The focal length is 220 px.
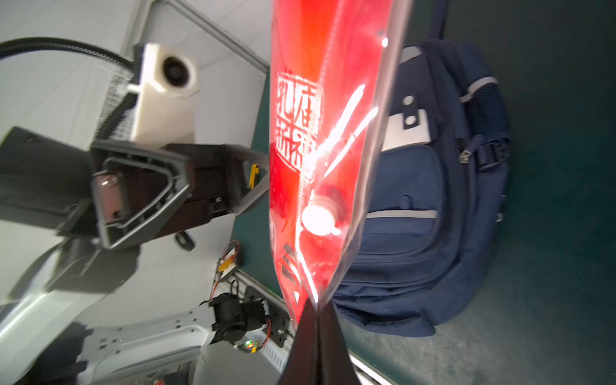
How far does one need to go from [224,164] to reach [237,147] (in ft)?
0.069

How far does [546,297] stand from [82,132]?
92.5 centimetres

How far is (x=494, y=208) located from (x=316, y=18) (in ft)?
0.999

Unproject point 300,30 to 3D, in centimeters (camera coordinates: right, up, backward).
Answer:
(-0.5, 4.8, -7.1)

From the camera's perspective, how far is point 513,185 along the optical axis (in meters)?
0.300

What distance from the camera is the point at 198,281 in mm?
765

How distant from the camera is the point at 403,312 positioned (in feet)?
1.041

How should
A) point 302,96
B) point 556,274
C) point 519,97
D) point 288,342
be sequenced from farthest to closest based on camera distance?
1. point 288,342
2. point 519,97
3. point 556,274
4. point 302,96

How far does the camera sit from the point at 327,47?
2.63 inches

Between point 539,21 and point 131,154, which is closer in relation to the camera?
point 131,154

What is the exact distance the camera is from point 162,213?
151mm

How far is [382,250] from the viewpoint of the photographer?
1.045ft

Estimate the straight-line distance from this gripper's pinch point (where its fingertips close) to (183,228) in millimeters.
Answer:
146

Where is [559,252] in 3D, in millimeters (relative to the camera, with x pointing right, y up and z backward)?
(292, -75, -260)

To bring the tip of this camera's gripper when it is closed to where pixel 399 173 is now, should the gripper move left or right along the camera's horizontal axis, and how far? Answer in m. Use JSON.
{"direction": "right", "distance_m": 0.121}

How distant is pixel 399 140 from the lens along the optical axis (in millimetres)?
342

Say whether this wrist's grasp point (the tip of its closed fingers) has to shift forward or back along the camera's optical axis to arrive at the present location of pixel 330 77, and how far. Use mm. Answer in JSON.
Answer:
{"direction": "back", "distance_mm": 24}

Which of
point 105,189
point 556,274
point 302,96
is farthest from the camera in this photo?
point 556,274

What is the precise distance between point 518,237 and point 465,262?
95 millimetres

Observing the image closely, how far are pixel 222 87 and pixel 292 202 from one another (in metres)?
0.827

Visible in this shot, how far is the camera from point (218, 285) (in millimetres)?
759

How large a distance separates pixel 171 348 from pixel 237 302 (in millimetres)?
137

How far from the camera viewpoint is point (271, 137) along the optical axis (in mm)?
102

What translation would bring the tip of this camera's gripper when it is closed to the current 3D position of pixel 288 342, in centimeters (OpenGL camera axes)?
(-6.6, -28.8, -40.5)

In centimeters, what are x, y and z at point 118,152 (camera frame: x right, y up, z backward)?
(-14.5, 2.3, -15.7)

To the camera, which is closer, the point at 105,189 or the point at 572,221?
the point at 105,189

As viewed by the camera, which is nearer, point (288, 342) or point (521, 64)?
point (521, 64)
